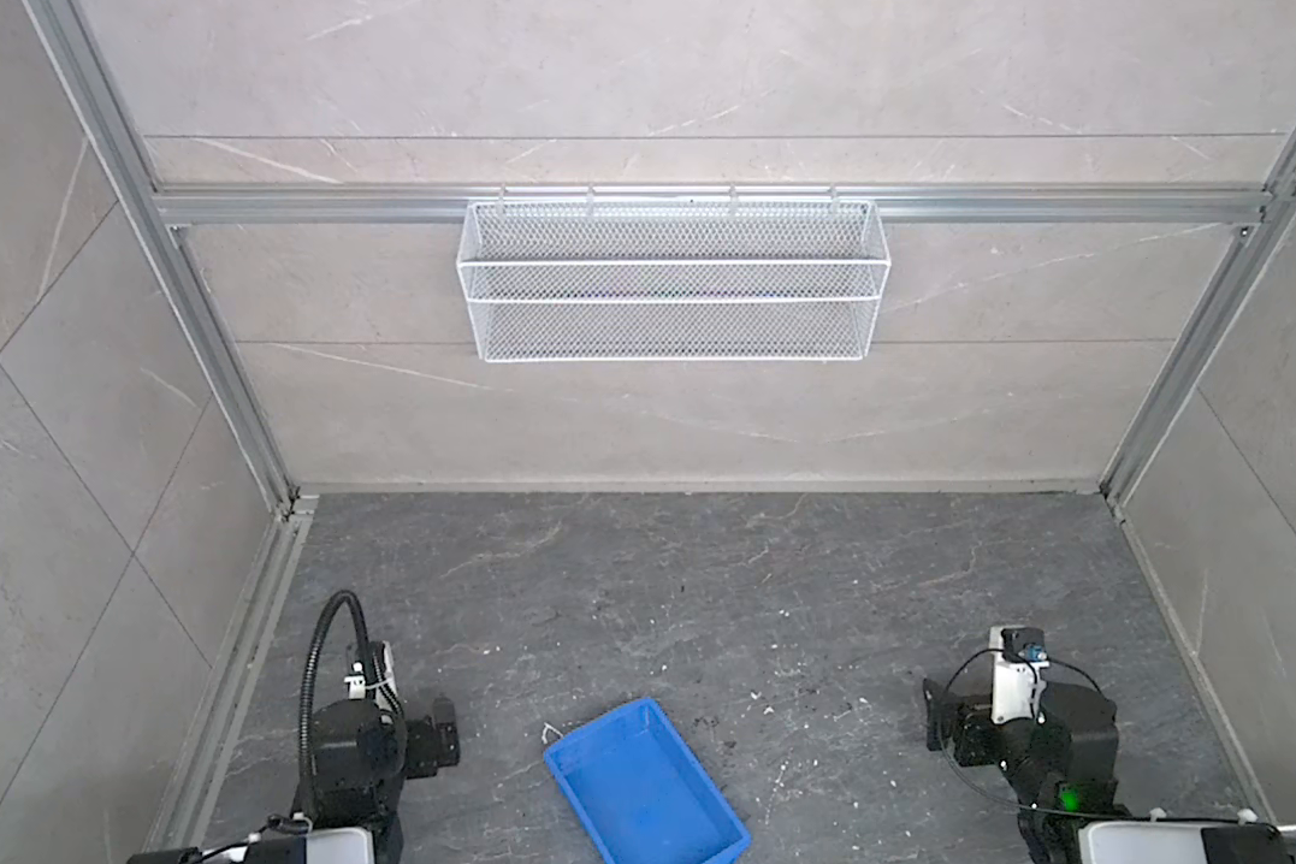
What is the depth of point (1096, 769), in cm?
72.0
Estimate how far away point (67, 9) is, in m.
0.787
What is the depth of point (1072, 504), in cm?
123.7
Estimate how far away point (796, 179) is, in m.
0.936
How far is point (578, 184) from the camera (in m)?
0.929
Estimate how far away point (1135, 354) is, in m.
1.114
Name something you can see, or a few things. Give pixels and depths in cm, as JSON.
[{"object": "white wire mesh basket", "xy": [590, 272], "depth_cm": 92.8}, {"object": "blue plastic bin", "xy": [632, 781], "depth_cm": 94.1}]
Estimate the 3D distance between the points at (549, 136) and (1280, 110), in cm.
73.7
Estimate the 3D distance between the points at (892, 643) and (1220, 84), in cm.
66.3
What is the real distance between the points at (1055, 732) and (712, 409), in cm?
61.3
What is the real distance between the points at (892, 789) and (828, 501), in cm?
42.8
